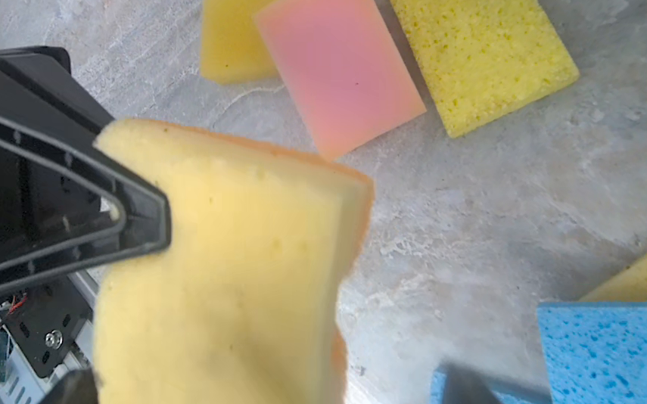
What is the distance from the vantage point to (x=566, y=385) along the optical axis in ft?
0.888

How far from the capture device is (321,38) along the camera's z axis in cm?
30.2

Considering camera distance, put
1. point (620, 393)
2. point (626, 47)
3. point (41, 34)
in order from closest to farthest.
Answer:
point (620, 393) < point (626, 47) < point (41, 34)

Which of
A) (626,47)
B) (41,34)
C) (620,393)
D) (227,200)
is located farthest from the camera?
(41,34)

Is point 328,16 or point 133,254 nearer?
point 133,254

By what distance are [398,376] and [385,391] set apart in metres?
0.012

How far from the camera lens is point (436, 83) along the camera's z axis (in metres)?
0.316

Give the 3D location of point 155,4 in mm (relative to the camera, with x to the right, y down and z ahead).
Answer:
(-154, -167, 427)

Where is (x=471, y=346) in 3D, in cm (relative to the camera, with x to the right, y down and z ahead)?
(8.1, 7.3, 31.9)

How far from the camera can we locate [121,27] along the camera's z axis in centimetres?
43.9

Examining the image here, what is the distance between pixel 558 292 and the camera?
304 millimetres

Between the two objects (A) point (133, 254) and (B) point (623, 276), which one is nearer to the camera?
(A) point (133, 254)

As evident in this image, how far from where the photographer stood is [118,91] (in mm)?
436

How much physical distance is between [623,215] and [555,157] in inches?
1.66

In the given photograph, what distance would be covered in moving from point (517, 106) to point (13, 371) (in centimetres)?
45.4

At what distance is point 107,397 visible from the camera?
0.499 feet

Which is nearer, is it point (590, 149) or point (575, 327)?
point (575, 327)

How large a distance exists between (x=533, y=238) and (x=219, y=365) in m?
0.229

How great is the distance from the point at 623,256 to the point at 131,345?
10.15 inches

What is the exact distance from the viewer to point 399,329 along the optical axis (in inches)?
13.18

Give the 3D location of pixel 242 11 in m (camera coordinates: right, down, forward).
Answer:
(-0.062, -0.134, 0.360)

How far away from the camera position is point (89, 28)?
1.494ft

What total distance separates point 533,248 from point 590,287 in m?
0.031
